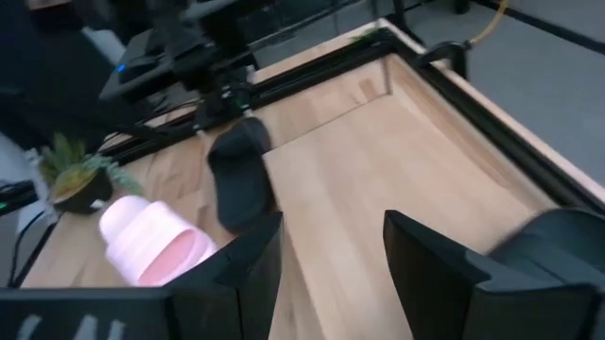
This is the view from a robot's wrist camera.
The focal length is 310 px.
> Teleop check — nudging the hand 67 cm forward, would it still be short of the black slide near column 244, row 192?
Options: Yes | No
No
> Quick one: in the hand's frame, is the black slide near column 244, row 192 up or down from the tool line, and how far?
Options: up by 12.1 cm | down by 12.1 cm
down by 12.1 cm
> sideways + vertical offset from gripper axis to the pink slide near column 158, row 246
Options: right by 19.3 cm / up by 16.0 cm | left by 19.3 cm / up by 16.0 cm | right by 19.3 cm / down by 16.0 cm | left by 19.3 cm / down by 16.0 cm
left by 19.3 cm / down by 16.0 cm
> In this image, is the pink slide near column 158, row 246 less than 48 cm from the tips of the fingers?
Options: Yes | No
Yes
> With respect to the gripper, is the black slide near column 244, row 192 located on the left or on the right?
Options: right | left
left
